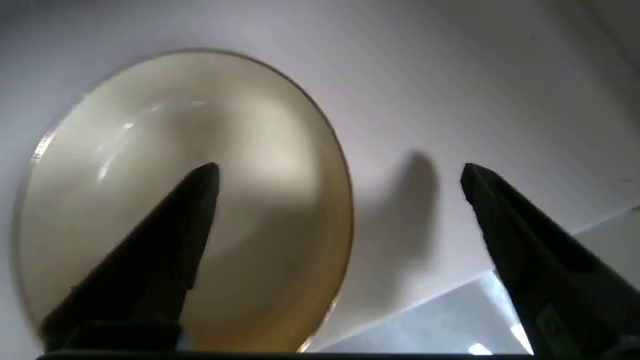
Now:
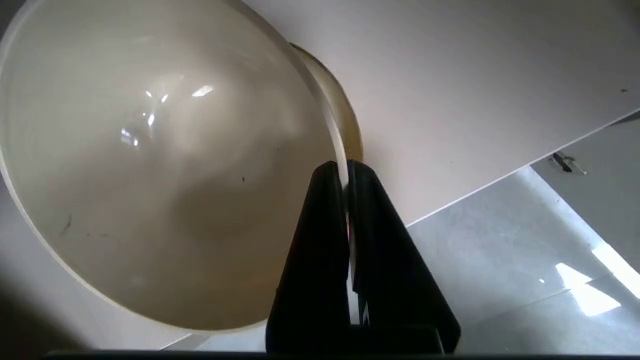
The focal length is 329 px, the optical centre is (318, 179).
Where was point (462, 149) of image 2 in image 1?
[456, 219]
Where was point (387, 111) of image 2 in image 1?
[372, 164]
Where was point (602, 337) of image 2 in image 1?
out of view
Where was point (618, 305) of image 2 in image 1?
out of view
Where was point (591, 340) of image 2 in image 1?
out of view
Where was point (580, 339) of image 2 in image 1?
out of view
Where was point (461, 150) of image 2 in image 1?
[455, 220]
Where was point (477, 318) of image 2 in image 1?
out of view
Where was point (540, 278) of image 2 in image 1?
out of view
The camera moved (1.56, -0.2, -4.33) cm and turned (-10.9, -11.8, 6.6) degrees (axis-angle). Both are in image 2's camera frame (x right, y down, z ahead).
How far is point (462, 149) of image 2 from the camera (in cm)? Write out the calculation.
Same point in image 1: (456, 219)
Lens distortion: small
Corrected for the turn = (456, 219) rotated by (10.9, 11.8, -6.6) degrees = (545, 135)
Parallax in x = 545 - 462 = 83 px
Pixels from centre = 545 - 318 = 227 px
Depth = (focal length · move right - pixels from centre · move ahead) / parallax = (329 · 1.56 - 227 · (-4.33)) / 83 = (513.24 - (-982.91)) / 83 = 1496.15 / 83 = 18.0 cm
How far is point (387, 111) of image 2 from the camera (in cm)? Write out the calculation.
Same point in image 1: (372, 164)
Lens distortion: small
Corrected for the turn = (372, 164) rotated by (10.9, 11.8, -6.6) degrees = (442, 86)
Parallax in x = 442 - 387 = 55 px
Pixels from centre = 442 - 318 = 124 px
Depth = (focal length · move right - pixels from centre · move ahead) / parallax = (329 · 1.56 - 124 · (-4.33)) / 55 = (513.24 - (-536.92)) / 55 = 1050.16 / 55 = 19.1 cm
